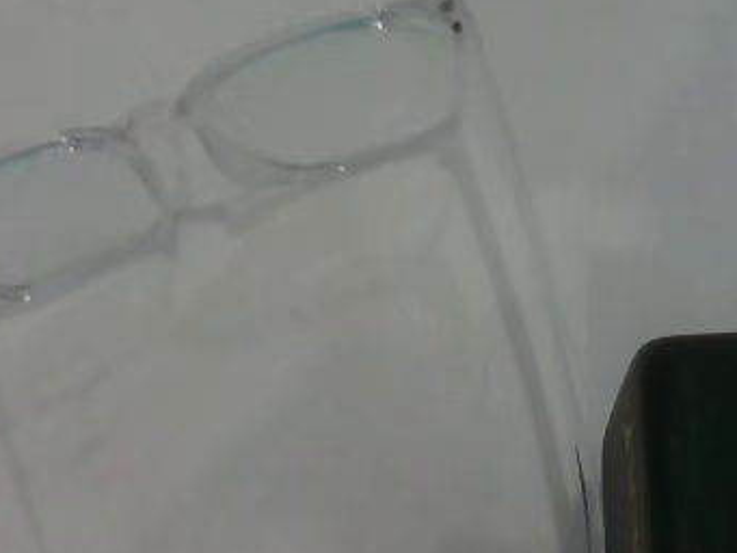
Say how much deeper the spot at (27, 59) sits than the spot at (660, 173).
Roughly 1.8 inches.

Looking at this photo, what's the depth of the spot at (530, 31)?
Looks like 11.7 inches.

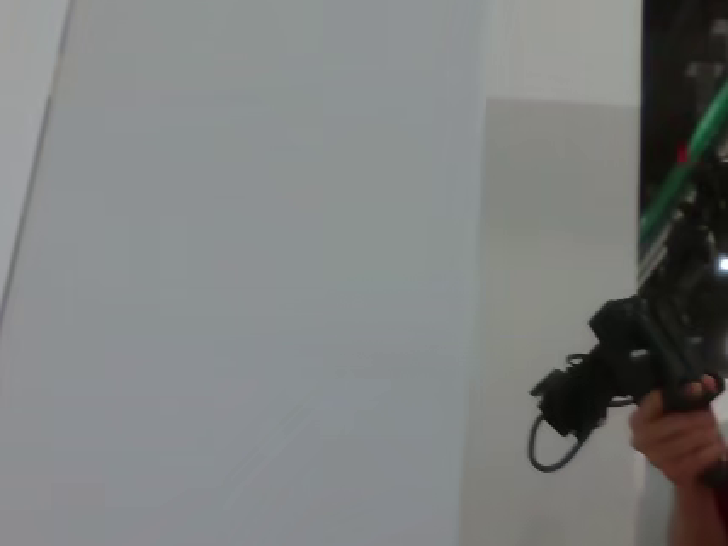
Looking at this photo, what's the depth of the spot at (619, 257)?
Looks like 82.2 inches.

